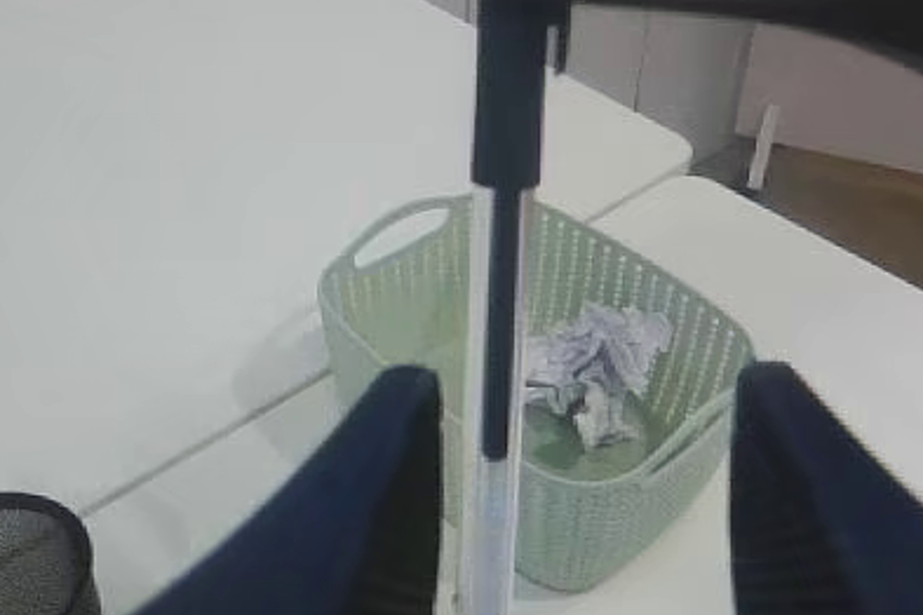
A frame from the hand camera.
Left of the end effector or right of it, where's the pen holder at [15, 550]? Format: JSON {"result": "left"}
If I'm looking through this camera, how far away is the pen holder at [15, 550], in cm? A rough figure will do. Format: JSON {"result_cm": 45}
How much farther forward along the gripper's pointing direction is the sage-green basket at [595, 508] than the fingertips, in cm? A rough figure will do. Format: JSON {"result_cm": 32}
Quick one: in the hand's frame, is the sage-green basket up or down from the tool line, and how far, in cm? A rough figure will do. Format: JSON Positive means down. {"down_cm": 26}
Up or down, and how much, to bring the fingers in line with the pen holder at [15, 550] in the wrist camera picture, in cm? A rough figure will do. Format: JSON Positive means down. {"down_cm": 24}
